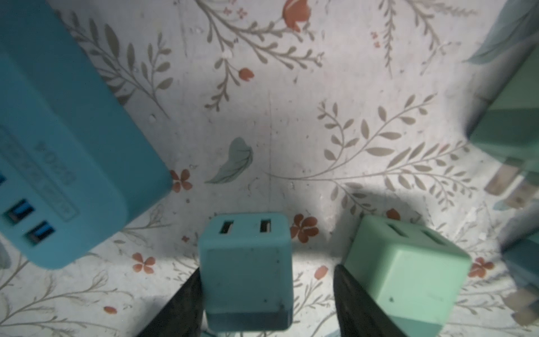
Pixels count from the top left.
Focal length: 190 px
Would the teal power strip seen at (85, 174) have to move rightward in the image to sit directly above or below the teal plug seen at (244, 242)? -> yes
After a quarter turn clockwise, is the teal power strip below or above the teal plug? -> above
If you rotated this photo by 180 degrees, would the teal plug be the lower of the two, compared with the teal power strip? -> no
